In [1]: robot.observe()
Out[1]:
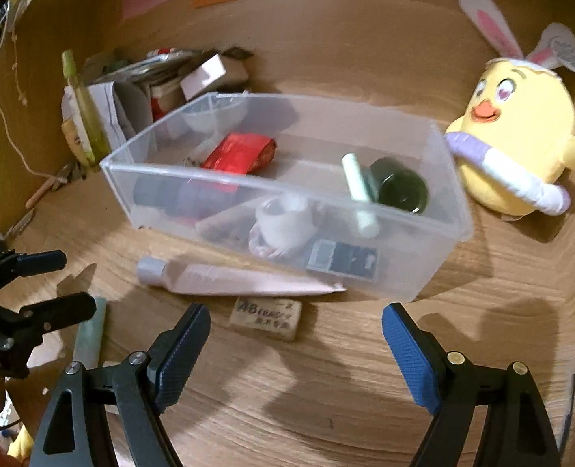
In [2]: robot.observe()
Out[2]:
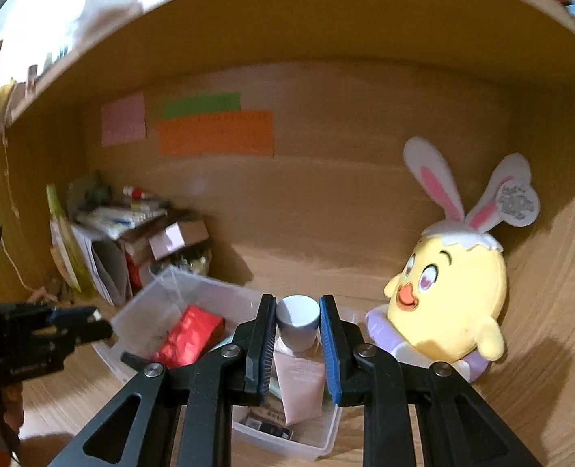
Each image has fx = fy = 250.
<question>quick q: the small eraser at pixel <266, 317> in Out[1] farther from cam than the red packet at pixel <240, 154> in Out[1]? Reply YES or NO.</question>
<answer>NO.</answer>
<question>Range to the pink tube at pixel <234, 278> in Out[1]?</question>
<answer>The camera sees the pink tube at pixel <234, 278> in Out[1] at a depth of 16.0 centimeters.</answer>
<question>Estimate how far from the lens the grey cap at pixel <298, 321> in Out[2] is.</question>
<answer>The grey cap at pixel <298, 321> in Out[2] has a depth from the camera of 10.7 centimeters.</answer>
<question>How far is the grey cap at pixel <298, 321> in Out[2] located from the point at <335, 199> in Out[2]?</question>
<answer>The actual distance between the grey cap at pixel <298, 321> in Out[2] and the point at <335, 199> in Out[2] is close to 25.0 centimeters.</answer>
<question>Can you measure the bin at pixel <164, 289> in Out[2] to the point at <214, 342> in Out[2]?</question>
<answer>A string stretched from the bin at pixel <164, 289> in Out[2] to the point at <214, 342> in Out[2] would measure 10.2 centimeters.</answer>
